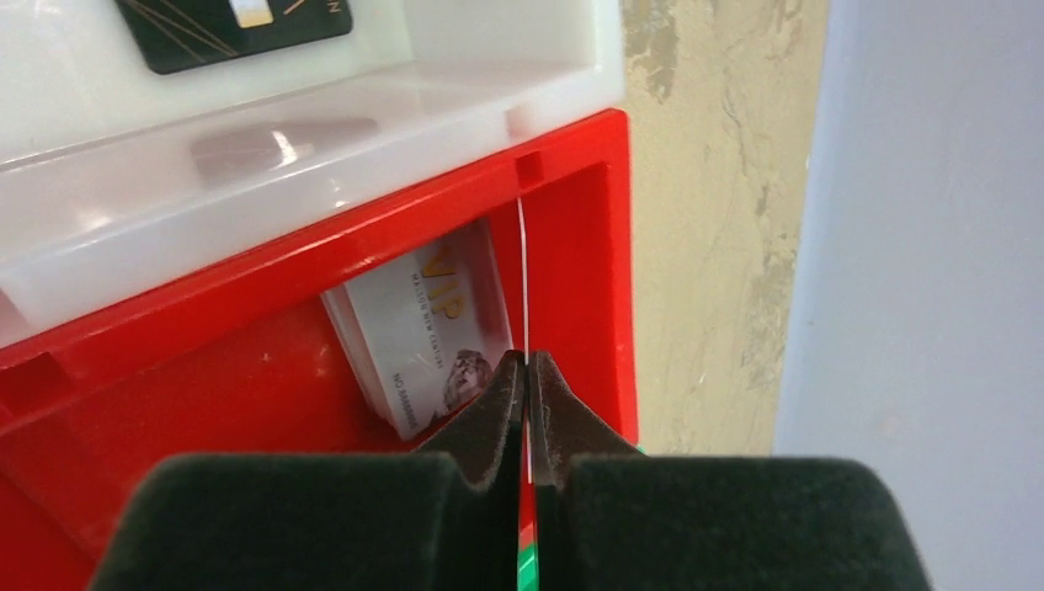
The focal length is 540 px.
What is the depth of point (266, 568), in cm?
3.0
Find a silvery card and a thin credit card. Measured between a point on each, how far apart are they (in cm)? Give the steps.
Silvery card: at (425, 326), depth ~ 17.8 cm
Thin credit card: at (522, 277), depth ~ 18.5 cm
Difference in the image plane ~ 3.6 cm
Depth difference = 18.5 - 17.8 = 0.7 cm
Straight-line distance = sqrt(difference in the image plane**2 + depth difference**2) = sqrt(3.6**2 + 0.7**2) = 3.7 cm
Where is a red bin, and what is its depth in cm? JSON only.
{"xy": [185, 406], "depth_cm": 15.7}
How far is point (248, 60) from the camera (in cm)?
13.8
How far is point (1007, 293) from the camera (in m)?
0.383
